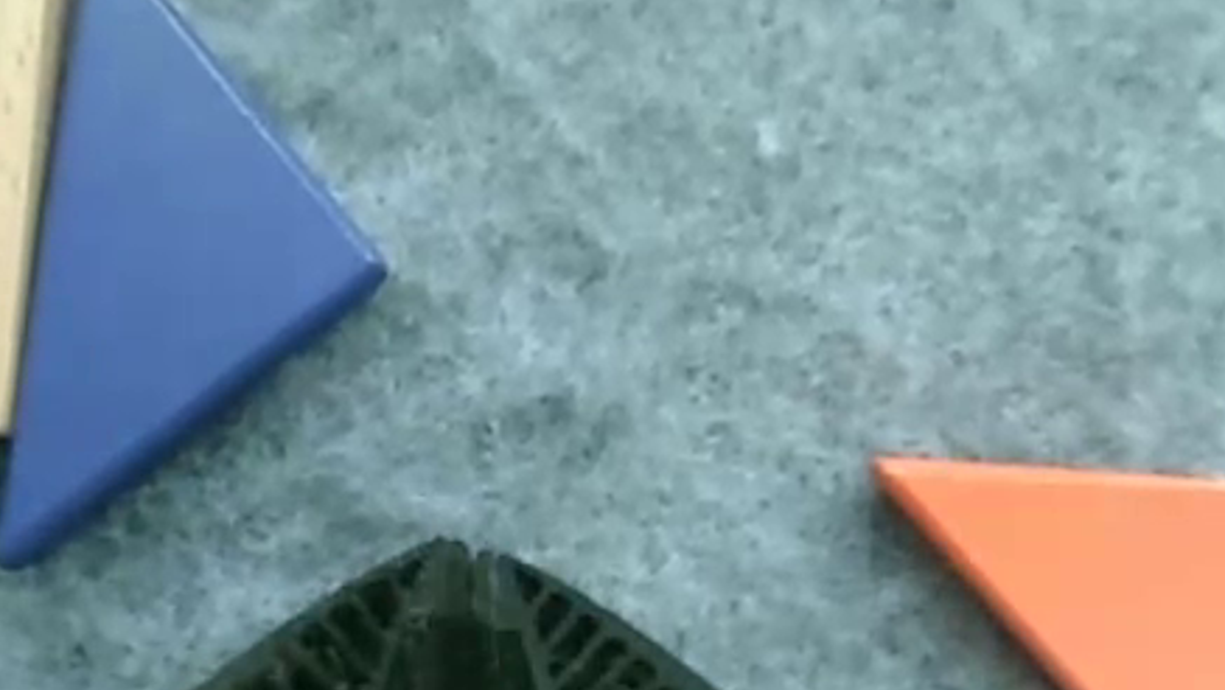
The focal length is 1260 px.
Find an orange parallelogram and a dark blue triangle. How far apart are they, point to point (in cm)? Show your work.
Orange parallelogram: pixel (1167, 635), depth ≈ 12.4 cm
Dark blue triangle: pixel (161, 242), depth ≈ 12.7 cm
Gap across the image ≈ 10.6 cm
Depth gap = 12.7 − 12.4 = 0.3 cm
Distance = √(gap across the image² + depth gap²) = √(10.6² + 0.3²) = 10.6 cm
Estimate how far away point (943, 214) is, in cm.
13.8
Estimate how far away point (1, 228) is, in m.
0.126
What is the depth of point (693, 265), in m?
0.137
